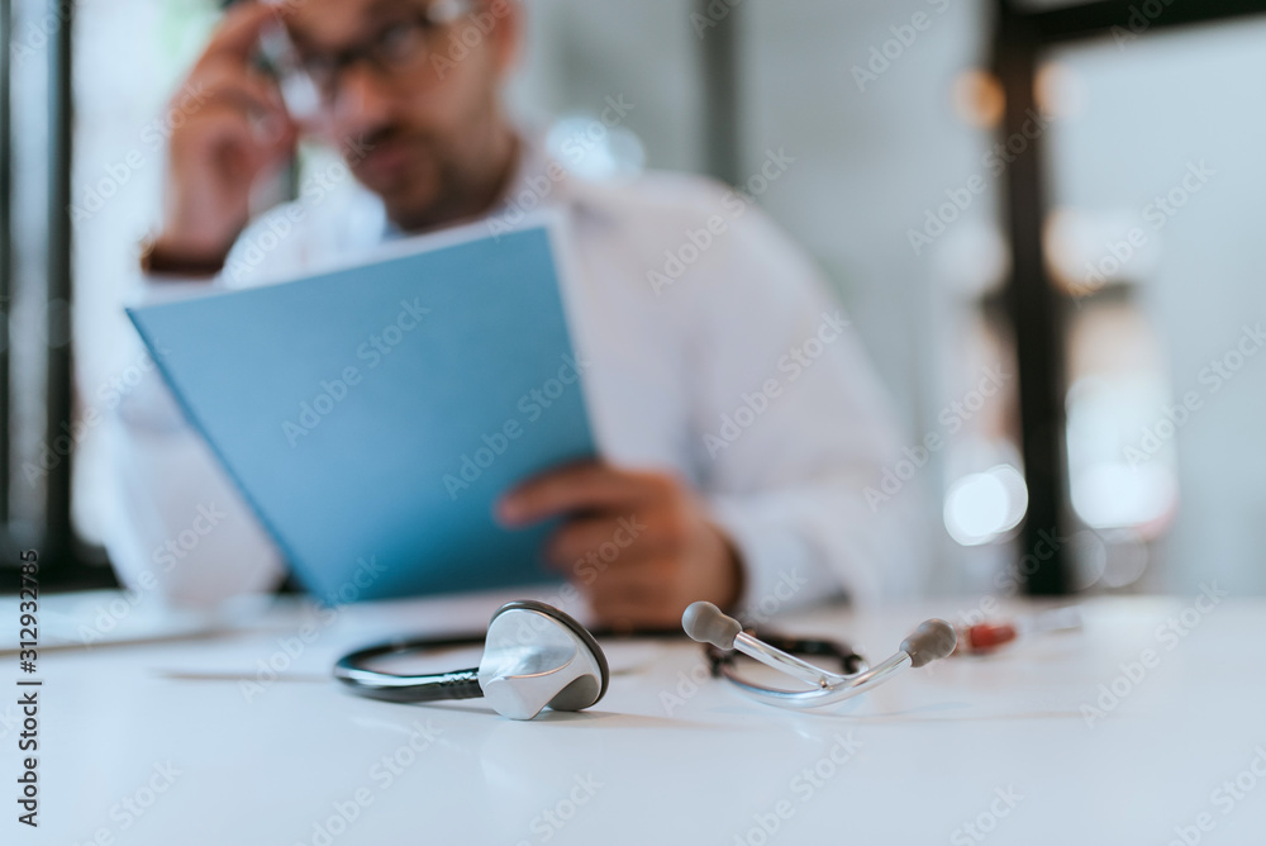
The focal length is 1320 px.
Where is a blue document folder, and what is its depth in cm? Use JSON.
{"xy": [386, 408], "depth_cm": 64.4}
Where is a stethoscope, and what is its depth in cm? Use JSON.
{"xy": [582, 671], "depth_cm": 43.9}
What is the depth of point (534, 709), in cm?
44.4
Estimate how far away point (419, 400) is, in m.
0.643
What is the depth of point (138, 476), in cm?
94.0
